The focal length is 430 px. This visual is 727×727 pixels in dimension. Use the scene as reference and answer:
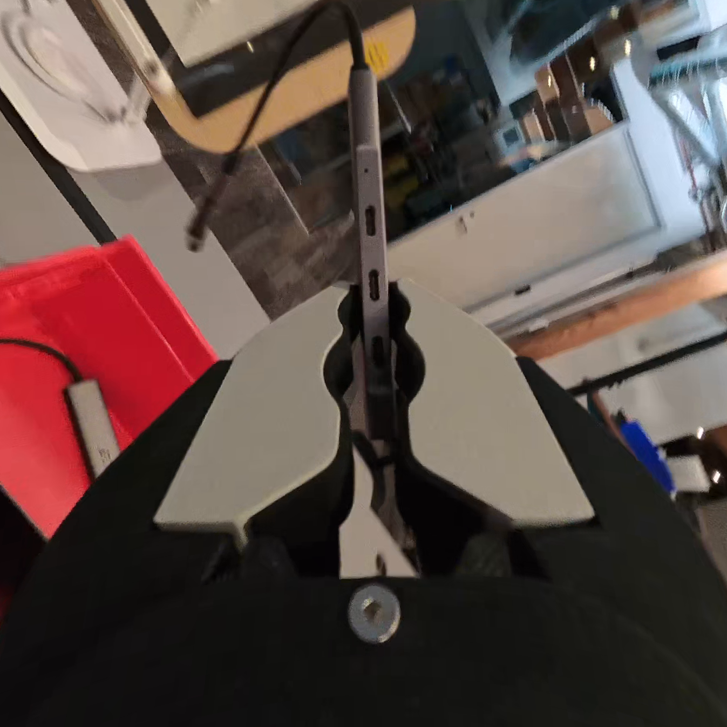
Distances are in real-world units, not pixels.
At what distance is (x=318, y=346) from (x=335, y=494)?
0.036 m

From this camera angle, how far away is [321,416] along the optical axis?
8.3 centimetres

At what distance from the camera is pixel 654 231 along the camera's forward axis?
3564mm

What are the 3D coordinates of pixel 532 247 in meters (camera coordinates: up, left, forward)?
(1.088, -1.584, 3.873)

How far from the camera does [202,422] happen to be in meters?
0.083

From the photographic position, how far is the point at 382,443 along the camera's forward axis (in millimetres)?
2485

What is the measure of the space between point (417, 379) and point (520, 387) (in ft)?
0.068

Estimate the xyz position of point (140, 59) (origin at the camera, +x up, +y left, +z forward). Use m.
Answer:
(0.234, 0.171, 0.314)

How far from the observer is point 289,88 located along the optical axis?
35.2 centimetres

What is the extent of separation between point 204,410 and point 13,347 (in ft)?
1.006

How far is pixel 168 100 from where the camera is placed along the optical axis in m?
0.340

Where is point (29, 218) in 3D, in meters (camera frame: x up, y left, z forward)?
(0.118, 0.267, 0.349)

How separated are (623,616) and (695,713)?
0.011 m

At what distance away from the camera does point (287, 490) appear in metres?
0.071

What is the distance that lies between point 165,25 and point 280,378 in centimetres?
38.1

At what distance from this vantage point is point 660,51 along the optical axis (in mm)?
2671

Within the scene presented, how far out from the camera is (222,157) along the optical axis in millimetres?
2154

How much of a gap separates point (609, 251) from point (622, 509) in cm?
434.5
